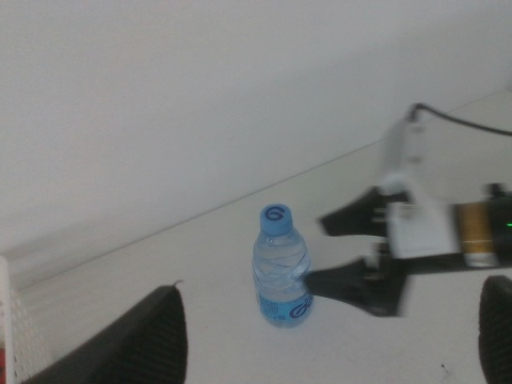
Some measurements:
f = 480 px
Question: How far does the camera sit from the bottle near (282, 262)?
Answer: approximately 19.1 inches

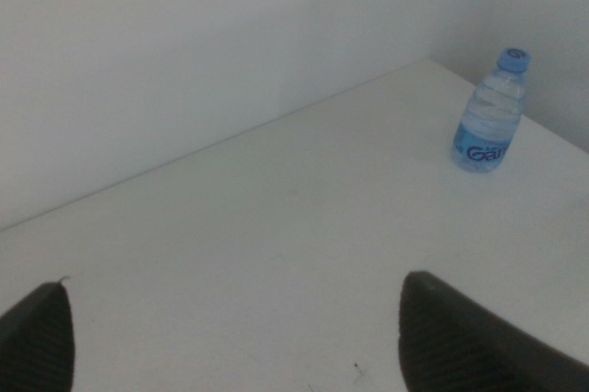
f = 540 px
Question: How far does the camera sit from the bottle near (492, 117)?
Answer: approximately 25.3 inches

